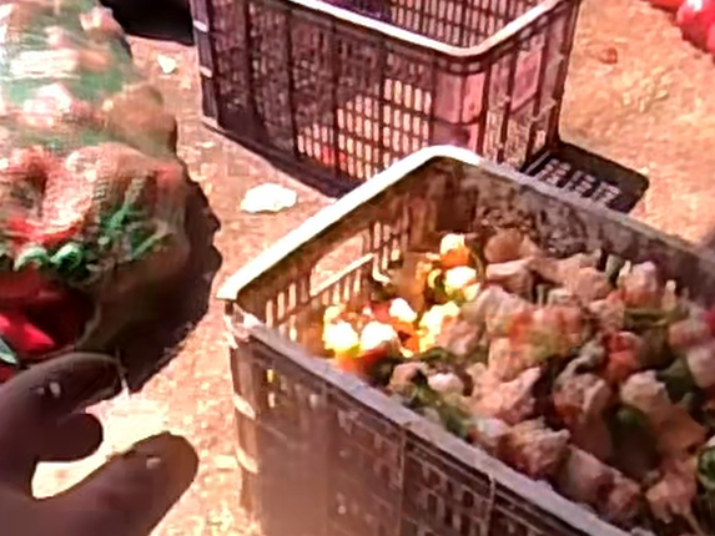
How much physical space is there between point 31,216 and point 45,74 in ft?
1.030

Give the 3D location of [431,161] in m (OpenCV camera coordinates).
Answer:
(0.078, -0.112, 1.046)

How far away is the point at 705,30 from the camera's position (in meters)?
2.014

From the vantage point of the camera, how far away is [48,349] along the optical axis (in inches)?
44.86

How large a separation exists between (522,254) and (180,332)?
1.550 feet

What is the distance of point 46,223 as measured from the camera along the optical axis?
3.770ft

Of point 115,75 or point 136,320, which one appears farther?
point 115,75

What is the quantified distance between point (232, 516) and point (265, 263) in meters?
0.307

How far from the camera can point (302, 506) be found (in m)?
0.953

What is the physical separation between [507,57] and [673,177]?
457mm

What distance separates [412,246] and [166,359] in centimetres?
35.1

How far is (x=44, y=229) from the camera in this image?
1.146 m

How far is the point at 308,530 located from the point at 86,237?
440 millimetres

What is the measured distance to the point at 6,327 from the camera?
1122 mm

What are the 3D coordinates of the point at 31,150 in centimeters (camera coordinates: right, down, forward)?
(-38.3, -13.8, 119.6)

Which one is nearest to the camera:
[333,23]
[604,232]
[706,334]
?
[706,334]

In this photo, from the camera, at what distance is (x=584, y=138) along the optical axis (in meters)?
1.716

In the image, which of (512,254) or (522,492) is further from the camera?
(512,254)

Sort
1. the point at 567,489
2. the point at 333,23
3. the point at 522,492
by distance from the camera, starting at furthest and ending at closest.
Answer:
the point at 333,23, the point at 567,489, the point at 522,492

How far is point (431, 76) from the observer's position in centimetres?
133.4

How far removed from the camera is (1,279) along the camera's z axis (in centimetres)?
112.0

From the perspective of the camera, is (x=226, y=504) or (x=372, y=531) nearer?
(x=372, y=531)

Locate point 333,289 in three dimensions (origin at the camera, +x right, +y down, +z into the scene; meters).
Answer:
(-0.024, 0.022, 1.004)
